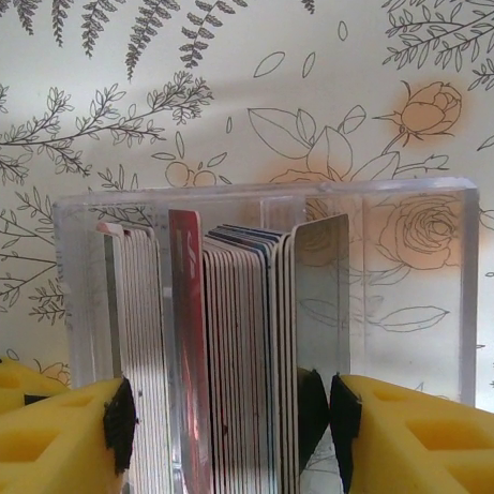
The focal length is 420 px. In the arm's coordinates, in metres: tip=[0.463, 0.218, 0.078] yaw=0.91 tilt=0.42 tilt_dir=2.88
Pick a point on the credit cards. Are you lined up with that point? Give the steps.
Credit cards: pixel (224, 355)
Spot straight below the gripper: (232, 395)
Gap right in the picture ≈ -0.002 m
Gap up in the picture ≈ 0.010 m
Picture right, in the arm's axes = (cos(yaw), sin(yaw)) = (cos(0.91), sin(0.91)) = (0.614, 0.790)
Picture up, in the arm's axes = (-sin(yaw), cos(yaw)) = (-0.790, 0.614)
Move = gap right * picture right + gap up * picture up = -0.002 * (0.614, 0.790) + 0.010 * (-0.790, 0.614) = (-0.009, 0.005) m
Target = tip + move = (0.463, 0.218) + (-0.009, 0.005) = (0.454, 0.223) m
Distance to move = sqrt((-0.009)^2 + 0.005^2) = 0.010 m
Lined up (within 0.02 m)? 0.010 < 0.02, so yes
